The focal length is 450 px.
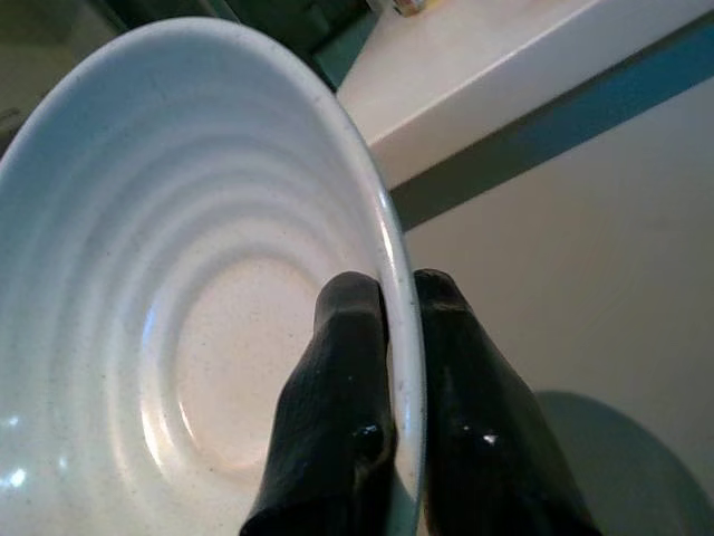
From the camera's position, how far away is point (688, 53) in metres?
0.25

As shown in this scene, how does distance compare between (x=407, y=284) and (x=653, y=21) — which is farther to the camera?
(x=653, y=21)

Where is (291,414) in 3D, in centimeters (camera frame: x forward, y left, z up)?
(6.2, 0.9, -2.1)

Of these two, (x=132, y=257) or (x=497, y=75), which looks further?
(x=497, y=75)

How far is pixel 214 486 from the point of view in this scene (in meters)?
0.13

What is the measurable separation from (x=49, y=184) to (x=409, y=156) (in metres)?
0.21

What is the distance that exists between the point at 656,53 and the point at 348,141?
10.00 inches

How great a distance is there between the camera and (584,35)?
0.24m

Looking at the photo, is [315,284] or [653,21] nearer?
[315,284]

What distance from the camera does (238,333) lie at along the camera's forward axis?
139 mm

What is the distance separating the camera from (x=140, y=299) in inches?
6.08

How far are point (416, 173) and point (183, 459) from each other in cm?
22.1

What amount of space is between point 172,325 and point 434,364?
0.373ft

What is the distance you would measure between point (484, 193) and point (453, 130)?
60 mm

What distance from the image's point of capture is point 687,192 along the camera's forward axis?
29.8cm

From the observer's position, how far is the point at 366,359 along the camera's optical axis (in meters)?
0.07

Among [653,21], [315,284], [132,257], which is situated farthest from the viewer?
[653,21]

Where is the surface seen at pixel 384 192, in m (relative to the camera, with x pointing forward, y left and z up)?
(0.072, -0.005, 0.011)

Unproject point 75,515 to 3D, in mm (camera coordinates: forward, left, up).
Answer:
(139, 86, -78)

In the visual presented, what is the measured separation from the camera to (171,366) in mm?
152

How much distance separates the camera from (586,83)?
25.6cm

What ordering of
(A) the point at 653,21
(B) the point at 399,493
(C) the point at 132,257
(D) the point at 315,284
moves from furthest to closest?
(A) the point at 653,21
(C) the point at 132,257
(D) the point at 315,284
(B) the point at 399,493
